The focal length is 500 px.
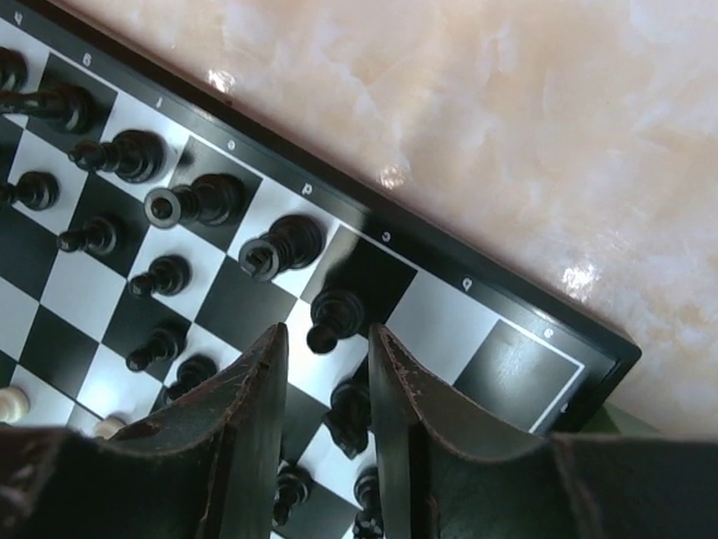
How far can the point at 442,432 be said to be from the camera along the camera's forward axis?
7.5 centimetres

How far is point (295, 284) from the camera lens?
0.179 meters

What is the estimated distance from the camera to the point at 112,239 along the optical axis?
0.182m

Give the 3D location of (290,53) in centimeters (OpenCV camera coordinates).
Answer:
(-2.5, -7.9, 17.9)

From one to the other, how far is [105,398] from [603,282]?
0.665ft

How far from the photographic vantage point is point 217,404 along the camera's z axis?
0.086 meters

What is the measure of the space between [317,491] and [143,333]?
94 mm

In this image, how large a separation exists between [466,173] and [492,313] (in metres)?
0.050

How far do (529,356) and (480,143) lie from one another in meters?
0.076

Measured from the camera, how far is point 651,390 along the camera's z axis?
0.183 meters

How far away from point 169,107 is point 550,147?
5.29 inches

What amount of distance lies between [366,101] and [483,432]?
135 mm

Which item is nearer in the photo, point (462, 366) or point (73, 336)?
point (462, 366)

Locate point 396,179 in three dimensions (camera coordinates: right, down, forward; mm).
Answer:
(14, -33, 182)

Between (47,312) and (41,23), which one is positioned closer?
(41,23)

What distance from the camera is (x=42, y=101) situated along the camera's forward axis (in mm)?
160

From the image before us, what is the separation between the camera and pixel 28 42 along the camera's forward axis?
0.177 metres

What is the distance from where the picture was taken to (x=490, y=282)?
16.8 centimetres

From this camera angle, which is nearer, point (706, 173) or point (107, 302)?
point (706, 173)

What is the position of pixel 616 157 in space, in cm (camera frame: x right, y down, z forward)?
(8.7, -3.8, 16.9)

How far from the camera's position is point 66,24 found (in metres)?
0.174
